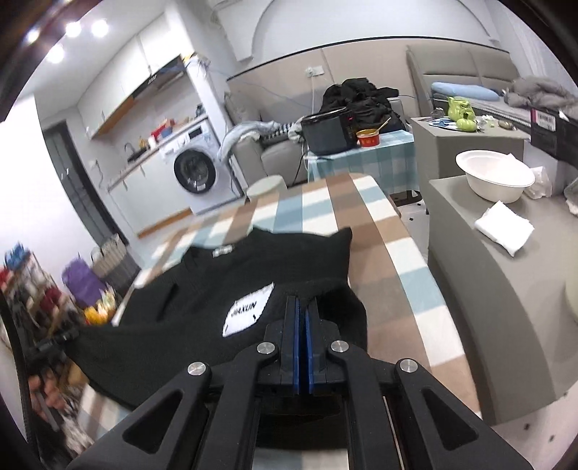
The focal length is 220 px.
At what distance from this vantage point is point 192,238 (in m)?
0.639

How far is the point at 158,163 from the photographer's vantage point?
2158 mm

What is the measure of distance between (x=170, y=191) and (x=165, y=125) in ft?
2.836

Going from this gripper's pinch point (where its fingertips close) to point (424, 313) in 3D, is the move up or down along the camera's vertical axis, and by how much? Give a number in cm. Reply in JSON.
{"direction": "down", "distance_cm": 3.8}

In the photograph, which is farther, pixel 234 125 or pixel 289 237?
pixel 234 125

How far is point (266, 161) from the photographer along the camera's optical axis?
5.985 feet

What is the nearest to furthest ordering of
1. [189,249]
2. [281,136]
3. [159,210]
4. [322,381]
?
[322,381]
[189,249]
[281,136]
[159,210]

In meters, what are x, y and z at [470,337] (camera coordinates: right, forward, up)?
(0.266, 0.243, -0.134)

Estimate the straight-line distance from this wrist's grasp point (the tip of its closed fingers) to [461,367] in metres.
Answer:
0.188

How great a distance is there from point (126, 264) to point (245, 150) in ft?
4.721

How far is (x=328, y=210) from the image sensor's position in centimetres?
47.8

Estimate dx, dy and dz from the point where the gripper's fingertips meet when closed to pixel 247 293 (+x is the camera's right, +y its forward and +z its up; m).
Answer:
(-0.078, 0.206, -0.030)

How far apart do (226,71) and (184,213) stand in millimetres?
1908

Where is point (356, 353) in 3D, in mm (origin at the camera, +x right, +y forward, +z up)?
(22, 74, -38)

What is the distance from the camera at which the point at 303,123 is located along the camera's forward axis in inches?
42.88

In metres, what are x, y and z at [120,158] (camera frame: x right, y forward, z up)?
(-2.850, 2.502, 1.477)

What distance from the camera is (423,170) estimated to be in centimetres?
82.8

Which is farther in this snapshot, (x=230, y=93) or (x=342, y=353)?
(x=230, y=93)

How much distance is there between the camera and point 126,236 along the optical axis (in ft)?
8.890

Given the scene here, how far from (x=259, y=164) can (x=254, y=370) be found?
201.7 centimetres

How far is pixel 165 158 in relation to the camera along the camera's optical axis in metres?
2.054

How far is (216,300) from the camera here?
35.7cm

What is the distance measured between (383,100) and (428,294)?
1.714 metres

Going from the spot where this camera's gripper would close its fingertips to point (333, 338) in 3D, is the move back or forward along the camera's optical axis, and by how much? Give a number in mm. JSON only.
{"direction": "back", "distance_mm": 41}

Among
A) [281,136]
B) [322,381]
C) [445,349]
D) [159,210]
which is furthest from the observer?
[159,210]

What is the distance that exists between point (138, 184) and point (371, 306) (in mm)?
3202

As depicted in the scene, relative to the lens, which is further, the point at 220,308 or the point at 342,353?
the point at 220,308
